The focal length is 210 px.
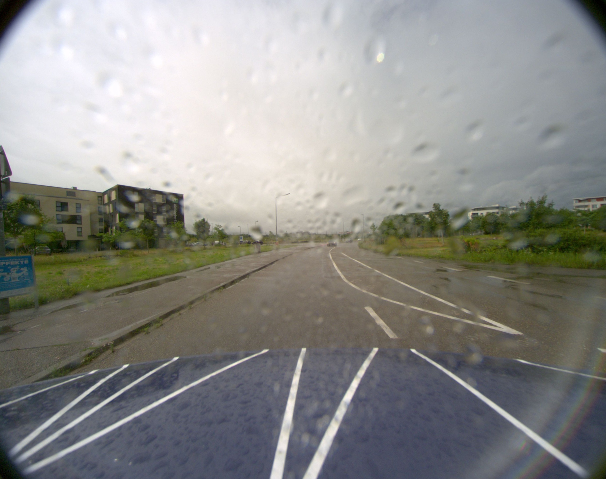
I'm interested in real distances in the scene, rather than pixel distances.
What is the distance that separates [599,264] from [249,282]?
16190 millimetres

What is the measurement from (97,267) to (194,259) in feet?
21.0

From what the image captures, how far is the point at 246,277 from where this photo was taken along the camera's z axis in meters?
9.44

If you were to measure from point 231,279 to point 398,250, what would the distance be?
20.0m

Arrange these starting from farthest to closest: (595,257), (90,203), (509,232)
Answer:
(90,203) → (509,232) → (595,257)

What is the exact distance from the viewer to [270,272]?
11019mm

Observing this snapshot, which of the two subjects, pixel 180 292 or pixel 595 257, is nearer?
pixel 180 292

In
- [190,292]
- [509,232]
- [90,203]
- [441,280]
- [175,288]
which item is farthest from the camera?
[90,203]

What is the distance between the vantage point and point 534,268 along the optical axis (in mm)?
11370

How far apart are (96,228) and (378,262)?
7571cm

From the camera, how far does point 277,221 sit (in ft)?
113

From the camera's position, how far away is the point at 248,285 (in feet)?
26.2

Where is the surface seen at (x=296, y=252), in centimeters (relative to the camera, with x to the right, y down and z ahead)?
(-91, 130, 2552)

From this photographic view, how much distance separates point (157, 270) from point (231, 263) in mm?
4521

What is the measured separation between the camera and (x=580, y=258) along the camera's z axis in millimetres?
10809

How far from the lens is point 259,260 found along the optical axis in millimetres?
16108

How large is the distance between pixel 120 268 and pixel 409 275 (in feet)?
54.9

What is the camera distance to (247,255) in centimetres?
2089

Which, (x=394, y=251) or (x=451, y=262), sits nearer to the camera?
(x=451, y=262)

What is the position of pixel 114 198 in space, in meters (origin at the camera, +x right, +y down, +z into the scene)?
(-48.18, -10.90, 54.16)

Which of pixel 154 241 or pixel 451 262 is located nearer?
pixel 451 262

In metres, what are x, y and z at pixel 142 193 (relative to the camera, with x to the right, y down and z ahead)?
(-42.72, -12.74, 56.38)

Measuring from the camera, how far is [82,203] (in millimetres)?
53984
